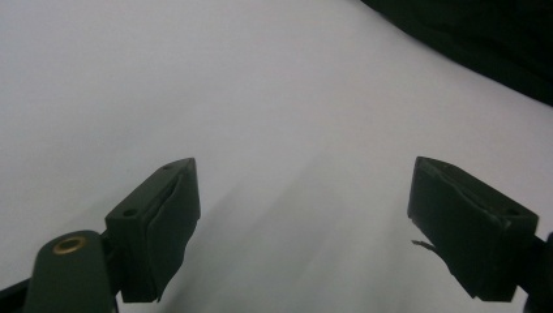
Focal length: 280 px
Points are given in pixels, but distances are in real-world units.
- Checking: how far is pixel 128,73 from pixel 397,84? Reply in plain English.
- It comes to 6.8 inches.
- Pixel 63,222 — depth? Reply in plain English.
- It's roughly 4.3 inches from the lens.
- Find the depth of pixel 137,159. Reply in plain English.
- It's roughly 5.1 inches from the lens.
